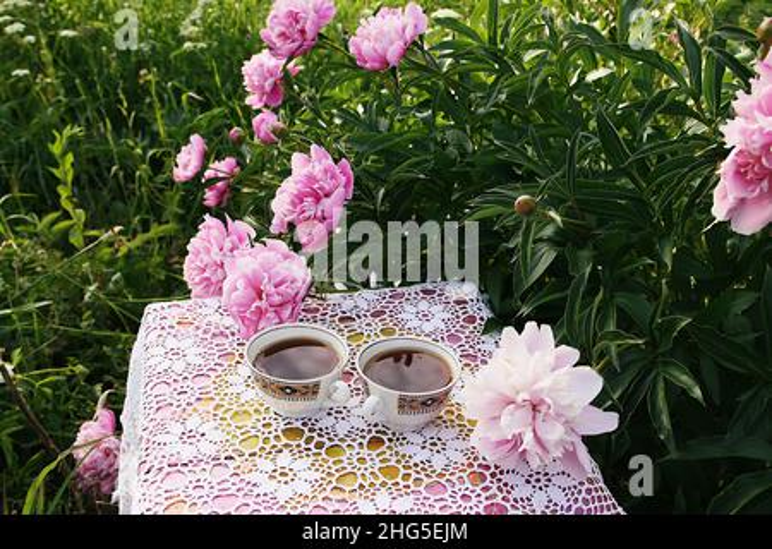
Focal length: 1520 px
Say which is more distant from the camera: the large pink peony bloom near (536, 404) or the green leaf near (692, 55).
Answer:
green leaf
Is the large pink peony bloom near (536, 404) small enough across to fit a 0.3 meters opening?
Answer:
yes
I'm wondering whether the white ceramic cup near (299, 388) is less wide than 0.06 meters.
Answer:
no
